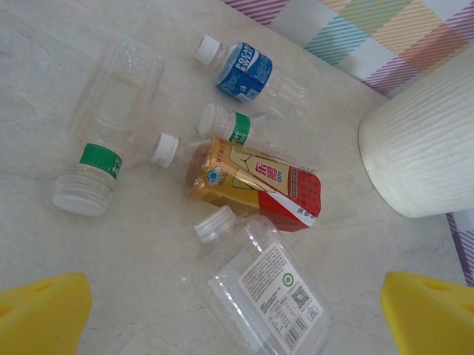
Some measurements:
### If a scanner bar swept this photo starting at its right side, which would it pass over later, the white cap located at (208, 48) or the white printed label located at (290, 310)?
The white cap.

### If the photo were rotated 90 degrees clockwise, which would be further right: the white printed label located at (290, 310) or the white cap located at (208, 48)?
The white cap.

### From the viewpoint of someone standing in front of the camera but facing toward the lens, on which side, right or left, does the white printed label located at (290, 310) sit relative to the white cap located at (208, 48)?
Left.

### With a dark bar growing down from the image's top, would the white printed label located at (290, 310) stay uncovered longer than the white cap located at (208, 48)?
Yes.

